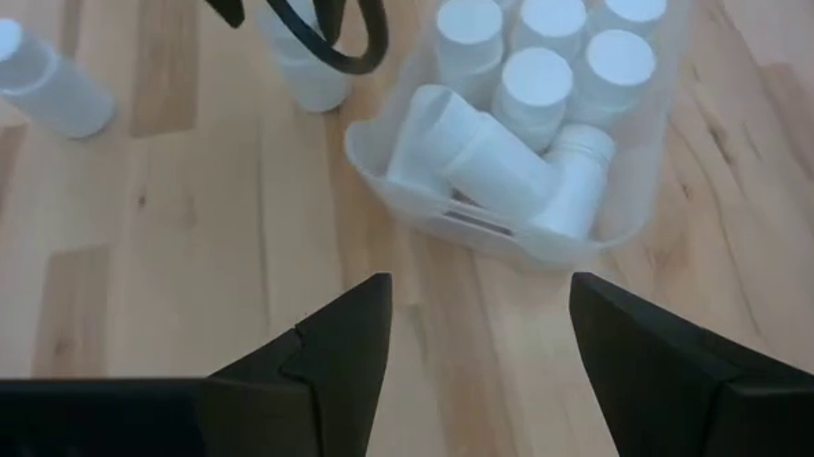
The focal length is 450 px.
> The white cap at (25,55), left or right of the fingertips, and how much?
A) 24.3 cm left
B) 24.3 cm right
A
> What is the lateral distance, with direction, from the gripper tips to the bottle at (47,88)?
A) 24.4 cm left
B) 24.4 cm right
A
> Quick one: in the hand's frame, is the white cap at (25,55) up or down from the tool line, and how far?
A) 5.2 cm up
B) 5.2 cm down
A
